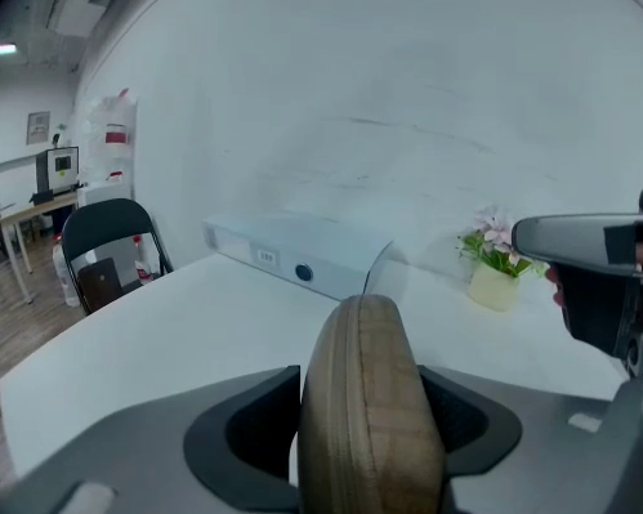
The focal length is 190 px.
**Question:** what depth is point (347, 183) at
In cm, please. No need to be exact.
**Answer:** roughly 46 centimeters

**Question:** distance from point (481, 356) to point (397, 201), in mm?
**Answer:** roughly 356 millimeters

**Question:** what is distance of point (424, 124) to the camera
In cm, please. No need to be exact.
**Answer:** roughly 35 centimeters

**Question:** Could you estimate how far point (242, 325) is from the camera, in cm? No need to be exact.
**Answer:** roughly 21 centimeters

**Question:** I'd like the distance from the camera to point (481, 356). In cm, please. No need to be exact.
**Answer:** roughly 19 centimeters

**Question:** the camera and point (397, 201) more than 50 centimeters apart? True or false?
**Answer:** false

